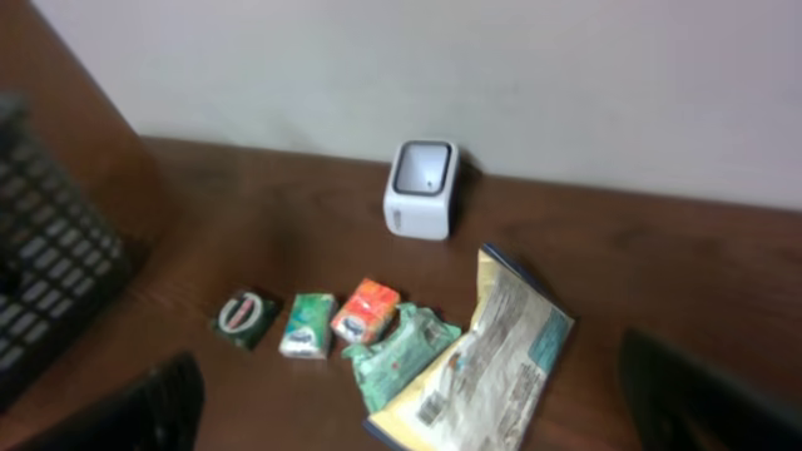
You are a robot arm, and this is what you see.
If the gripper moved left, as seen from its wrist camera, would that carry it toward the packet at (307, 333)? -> Yes.
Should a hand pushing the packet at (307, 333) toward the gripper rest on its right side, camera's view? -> No.
